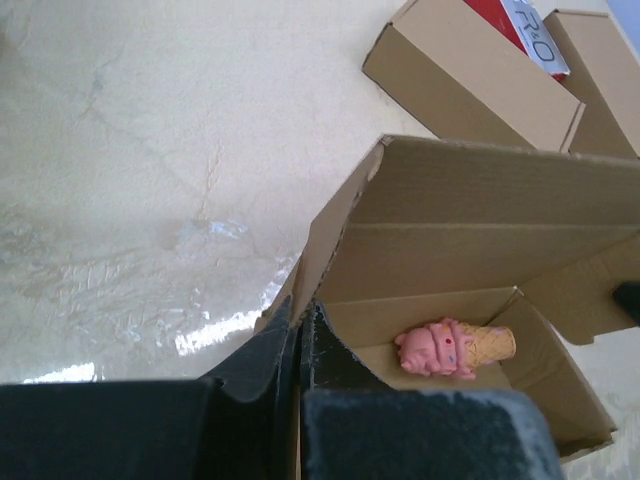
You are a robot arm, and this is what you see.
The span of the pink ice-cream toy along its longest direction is 3in.
